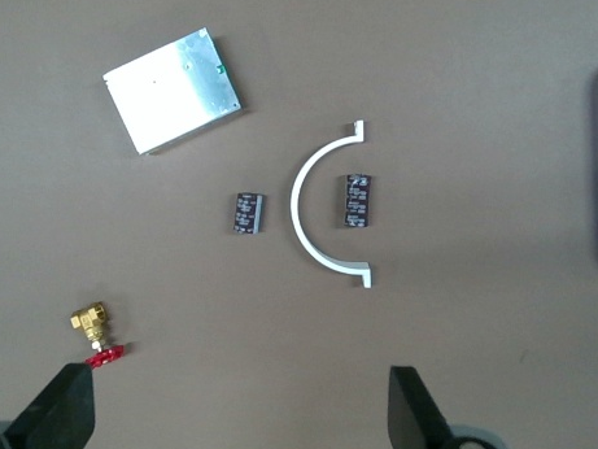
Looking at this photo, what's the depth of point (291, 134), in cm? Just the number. 61.0
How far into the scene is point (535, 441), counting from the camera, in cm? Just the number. 67.7
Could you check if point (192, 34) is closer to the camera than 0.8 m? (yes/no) yes
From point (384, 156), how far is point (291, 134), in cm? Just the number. 11.7
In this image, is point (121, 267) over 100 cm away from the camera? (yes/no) no
